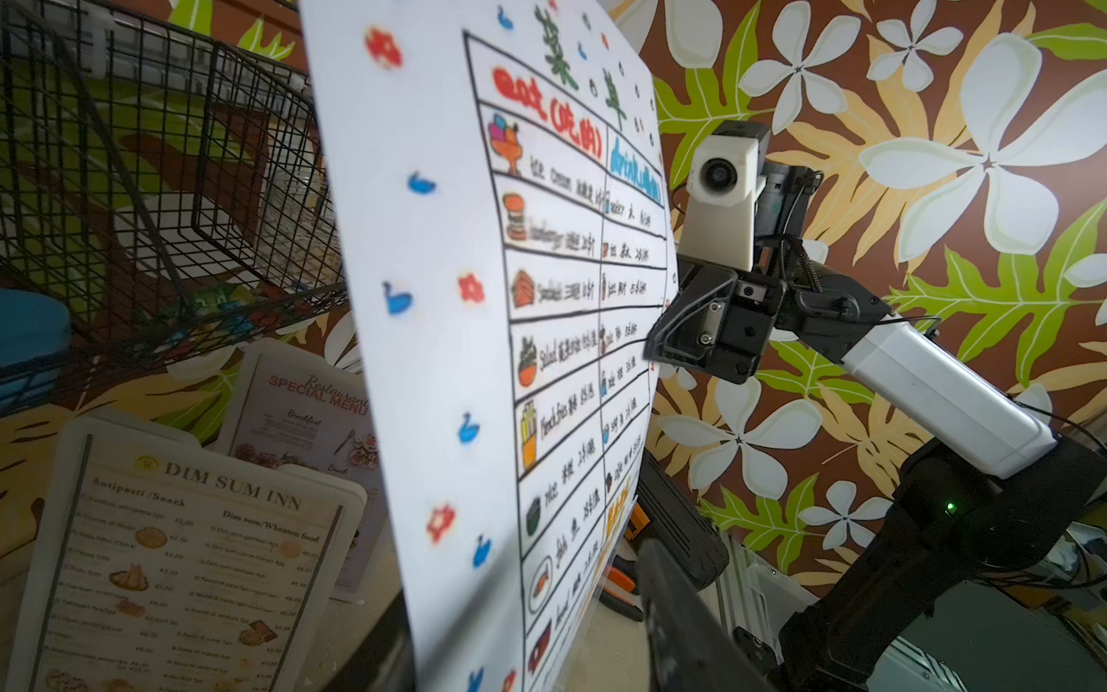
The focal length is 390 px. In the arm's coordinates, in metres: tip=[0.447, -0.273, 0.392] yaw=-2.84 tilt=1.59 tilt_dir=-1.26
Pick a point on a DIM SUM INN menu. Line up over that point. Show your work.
DIM SUM INN menu: at (190, 546)
Going straight down, the gripper lands at: (532, 589)
Offset right in the image ≈ -0.153 m
Offset up in the image ≈ 0.108 m
Image right, in the arm's axes = (cos(yaw), sin(yaw)) = (cos(-2.84), sin(-2.84)) = (-0.955, -0.297)
Image up, in the arm's axes = (-sin(yaw), cos(yaw)) = (0.297, -0.955)
Move = offset right * image right + offset up * image up = -0.153 * (-0.955, -0.297) + 0.108 * (0.297, -0.955) = (0.178, -0.058) m
Goal = tip + move = (0.447, -0.273) + (0.178, -0.058) = (0.625, -0.331) m
Length of the move = sqrt(0.178^2 + (-0.058)^2) = 0.187 m
Lined up to begin with (within 0.02 m)? 0.187 >= 0.02, so no
